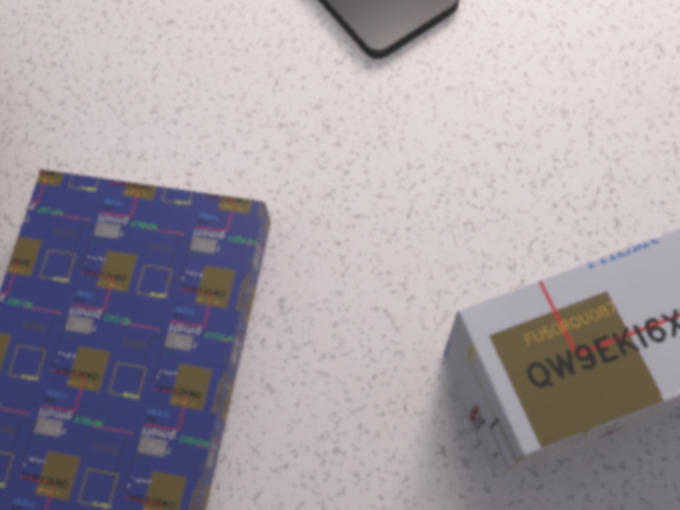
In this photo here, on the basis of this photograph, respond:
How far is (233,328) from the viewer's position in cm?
39.4

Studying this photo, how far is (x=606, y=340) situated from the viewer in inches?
13.21

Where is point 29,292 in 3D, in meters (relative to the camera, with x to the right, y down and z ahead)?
(-0.163, 0.020, 0.405)

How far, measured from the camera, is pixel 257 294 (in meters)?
0.429

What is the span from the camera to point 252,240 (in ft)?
1.351

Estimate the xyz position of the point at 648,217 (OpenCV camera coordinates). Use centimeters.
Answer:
(16.9, -2.0, 43.9)

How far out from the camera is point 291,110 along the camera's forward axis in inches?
18.63

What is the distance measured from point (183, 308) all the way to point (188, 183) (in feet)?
0.298

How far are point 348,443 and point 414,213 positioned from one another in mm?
134

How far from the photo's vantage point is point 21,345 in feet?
1.293

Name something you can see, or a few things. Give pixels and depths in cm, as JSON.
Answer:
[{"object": "book", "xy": [108, 367], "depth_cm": 38.8}, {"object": "box", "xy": [609, 345], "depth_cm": 33.5}]

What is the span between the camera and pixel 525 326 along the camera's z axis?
0.339m

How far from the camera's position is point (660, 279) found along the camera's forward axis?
34.5 cm
